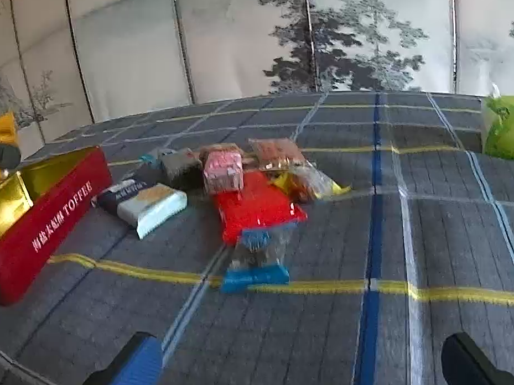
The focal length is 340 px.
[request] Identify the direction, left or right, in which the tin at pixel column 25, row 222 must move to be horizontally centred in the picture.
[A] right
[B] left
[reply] A
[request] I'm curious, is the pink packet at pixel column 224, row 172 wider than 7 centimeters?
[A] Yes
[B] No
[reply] B
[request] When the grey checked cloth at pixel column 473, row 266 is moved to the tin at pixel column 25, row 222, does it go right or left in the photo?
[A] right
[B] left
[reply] B
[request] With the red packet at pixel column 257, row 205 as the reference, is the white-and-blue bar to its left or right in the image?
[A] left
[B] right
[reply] A
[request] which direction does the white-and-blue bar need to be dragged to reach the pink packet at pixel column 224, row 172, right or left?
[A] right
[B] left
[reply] A
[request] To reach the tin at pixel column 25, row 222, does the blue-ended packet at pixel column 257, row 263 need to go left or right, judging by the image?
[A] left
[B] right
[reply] A
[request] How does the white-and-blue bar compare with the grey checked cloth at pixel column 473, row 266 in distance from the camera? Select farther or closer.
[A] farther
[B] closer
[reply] A
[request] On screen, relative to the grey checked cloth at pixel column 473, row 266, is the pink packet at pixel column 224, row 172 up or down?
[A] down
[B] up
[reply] B
